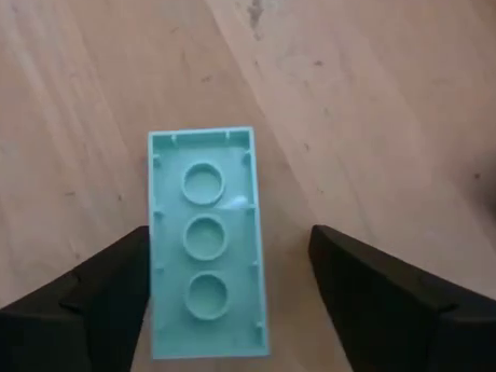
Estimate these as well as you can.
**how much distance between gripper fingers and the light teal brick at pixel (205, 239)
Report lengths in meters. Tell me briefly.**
0.016 m.

